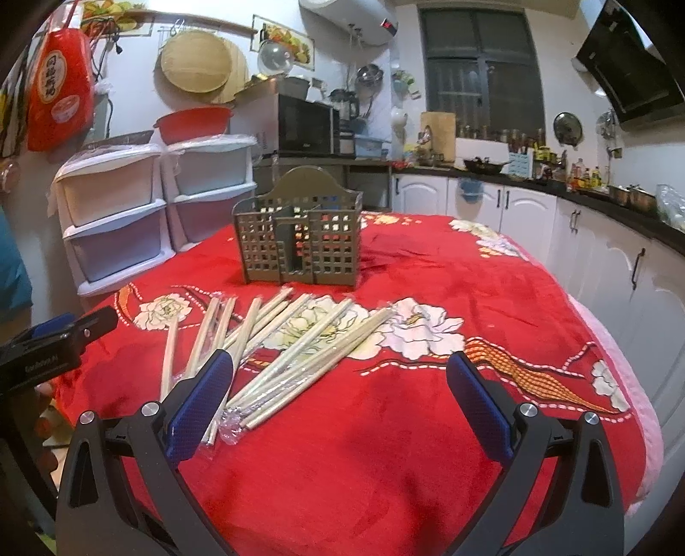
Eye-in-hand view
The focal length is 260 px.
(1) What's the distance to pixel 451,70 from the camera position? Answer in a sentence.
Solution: The depth of pixel 451,70 is 177.5 centimeters.
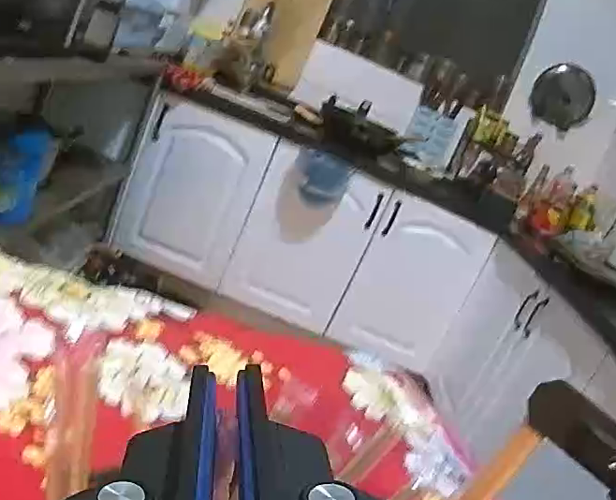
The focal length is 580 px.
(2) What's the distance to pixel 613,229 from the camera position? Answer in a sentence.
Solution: The depth of pixel 613,229 is 206.7 centimeters.
